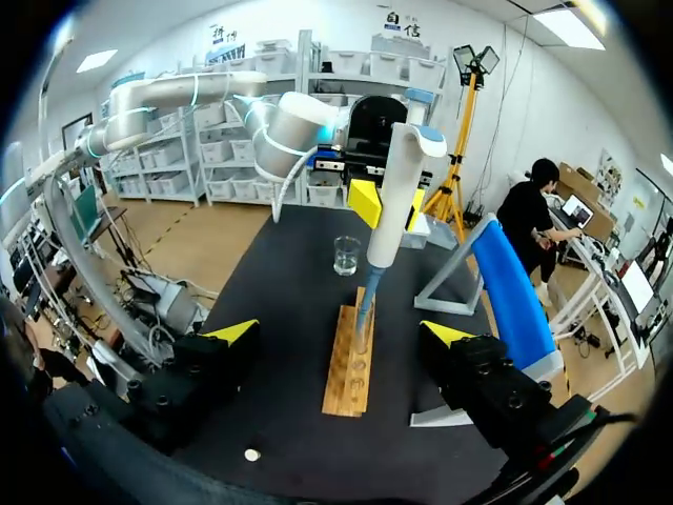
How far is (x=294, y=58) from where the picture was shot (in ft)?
4.898

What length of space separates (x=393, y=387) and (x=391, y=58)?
200.4cm

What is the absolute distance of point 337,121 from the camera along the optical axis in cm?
35.3

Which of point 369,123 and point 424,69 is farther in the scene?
point 424,69

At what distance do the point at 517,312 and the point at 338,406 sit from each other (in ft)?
1.022

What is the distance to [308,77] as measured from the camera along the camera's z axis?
4.635ft

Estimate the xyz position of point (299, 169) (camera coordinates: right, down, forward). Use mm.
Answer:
(-74, -134, 374)

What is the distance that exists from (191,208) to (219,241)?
92.8 centimetres

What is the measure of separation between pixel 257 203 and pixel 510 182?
284.2 cm

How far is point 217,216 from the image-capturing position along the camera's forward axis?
2.150 meters

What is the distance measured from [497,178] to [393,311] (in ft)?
8.598

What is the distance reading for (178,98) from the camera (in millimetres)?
374

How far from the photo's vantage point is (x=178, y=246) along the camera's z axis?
1724 millimetres

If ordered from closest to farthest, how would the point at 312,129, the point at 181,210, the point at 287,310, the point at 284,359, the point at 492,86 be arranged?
the point at 312,129 < the point at 284,359 < the point at 287,310 < the point at 492,86 < the point at 181,210

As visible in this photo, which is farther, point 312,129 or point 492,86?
point 492,86

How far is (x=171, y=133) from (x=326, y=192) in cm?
197.5

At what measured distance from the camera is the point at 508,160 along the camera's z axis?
1968 millimetres

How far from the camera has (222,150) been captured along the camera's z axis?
1888mm

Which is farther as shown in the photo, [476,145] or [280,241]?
[476,145]

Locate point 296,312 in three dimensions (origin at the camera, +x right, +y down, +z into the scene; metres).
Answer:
(-0.101, 0.151, 0.475)

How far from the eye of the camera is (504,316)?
220mm

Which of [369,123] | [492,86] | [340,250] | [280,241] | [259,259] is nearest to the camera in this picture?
[369,123]

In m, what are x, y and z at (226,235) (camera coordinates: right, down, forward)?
(-1.082, -0.099, 1.908)
